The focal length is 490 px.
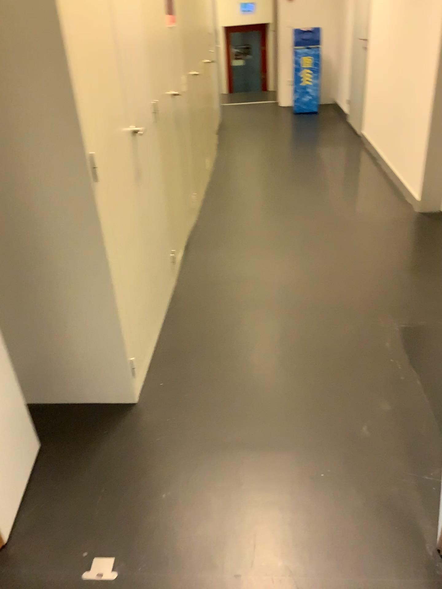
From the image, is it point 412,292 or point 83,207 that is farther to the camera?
point 412,292

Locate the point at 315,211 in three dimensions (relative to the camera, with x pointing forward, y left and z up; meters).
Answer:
(3.73, -0.73, 0.58)

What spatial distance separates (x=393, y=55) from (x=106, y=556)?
415cm

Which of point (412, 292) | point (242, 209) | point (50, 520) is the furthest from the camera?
point (242, 209)

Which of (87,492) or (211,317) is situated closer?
(87,492)

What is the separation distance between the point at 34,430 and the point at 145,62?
1.65 meters

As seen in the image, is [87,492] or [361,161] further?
[361,161]

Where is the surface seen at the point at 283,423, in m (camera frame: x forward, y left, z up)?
(1.82, -0.24, -0.50)

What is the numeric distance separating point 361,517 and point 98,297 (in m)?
1.11

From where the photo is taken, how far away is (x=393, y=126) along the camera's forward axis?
4.02m

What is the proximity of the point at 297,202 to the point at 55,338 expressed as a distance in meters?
2.57

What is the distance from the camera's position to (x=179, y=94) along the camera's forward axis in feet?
10.3

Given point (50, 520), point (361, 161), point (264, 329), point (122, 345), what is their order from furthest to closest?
1. point (361, 161)
2. point (264, 329)
3. point (122, 345)
4. point (50, 520)

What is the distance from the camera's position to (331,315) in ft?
8.02

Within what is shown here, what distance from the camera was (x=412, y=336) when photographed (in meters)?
2.25

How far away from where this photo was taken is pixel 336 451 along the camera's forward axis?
5.55 feet

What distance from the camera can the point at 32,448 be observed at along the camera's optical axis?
171 cm

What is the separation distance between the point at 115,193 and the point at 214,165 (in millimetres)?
3349

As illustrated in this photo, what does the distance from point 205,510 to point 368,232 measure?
234 centimetres

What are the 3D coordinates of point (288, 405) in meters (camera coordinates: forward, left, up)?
(1.91, -0.26, -0.46)

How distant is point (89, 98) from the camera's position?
1.49m

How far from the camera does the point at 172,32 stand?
291 cm

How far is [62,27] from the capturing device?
4.37 feet
